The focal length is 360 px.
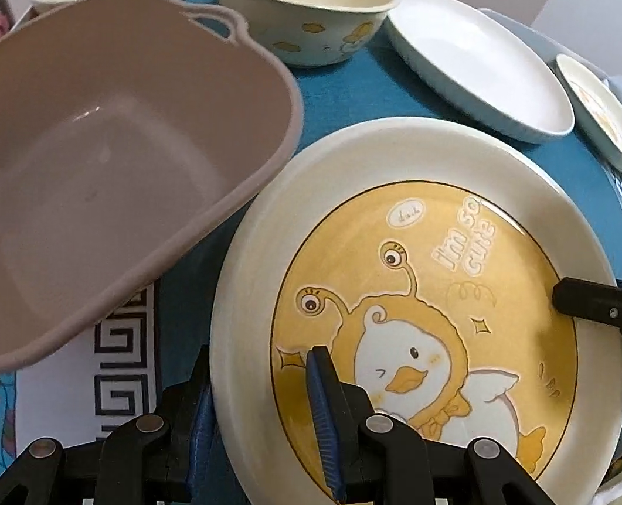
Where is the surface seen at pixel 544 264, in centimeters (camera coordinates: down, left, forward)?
(0.3, -13.2, 17.1)

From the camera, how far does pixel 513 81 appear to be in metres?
0.27

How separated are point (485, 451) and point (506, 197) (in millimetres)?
139

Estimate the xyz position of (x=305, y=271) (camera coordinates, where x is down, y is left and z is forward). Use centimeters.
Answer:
(0.7, 0.2, 13.9)

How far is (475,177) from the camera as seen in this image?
16.4 centimetres

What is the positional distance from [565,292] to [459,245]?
0.07m

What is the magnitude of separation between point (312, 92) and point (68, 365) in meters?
0.19

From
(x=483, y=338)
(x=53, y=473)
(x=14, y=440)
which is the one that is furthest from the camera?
(x=483, y=338)

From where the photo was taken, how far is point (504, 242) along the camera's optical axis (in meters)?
0.17

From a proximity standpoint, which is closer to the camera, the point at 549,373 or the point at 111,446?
the point at 111,446

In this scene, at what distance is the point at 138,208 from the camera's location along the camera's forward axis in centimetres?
14.5

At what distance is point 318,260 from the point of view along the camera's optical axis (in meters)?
0.14

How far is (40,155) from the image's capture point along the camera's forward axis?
14.4 cm

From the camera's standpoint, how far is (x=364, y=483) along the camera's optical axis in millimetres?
62

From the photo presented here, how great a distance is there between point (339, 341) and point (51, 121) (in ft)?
0.60

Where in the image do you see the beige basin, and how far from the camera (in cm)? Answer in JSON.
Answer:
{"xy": [77, 199], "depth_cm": 13.9}

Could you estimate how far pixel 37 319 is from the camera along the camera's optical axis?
11.3cm

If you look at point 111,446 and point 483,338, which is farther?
point 483,338
